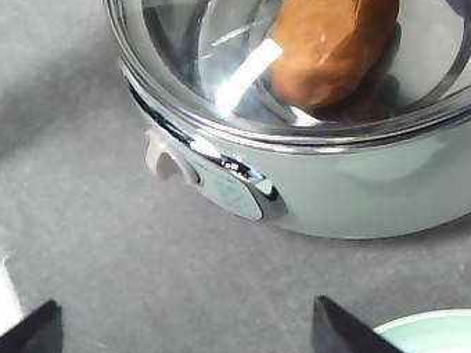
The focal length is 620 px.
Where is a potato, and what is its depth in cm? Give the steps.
Position in the image: (337, 15)
Edges: (283, 3), (381, 52)
Size in the image = √((381 - 283)² + (52 - 3)²) = 110 px
True size ≈ 5.9 cm
Depth = focal length × true size / size in the image = 620 × 5.9 / 110 = 33.3 cm
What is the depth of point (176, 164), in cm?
32.9
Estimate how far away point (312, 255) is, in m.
0.378
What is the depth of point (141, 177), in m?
0.437
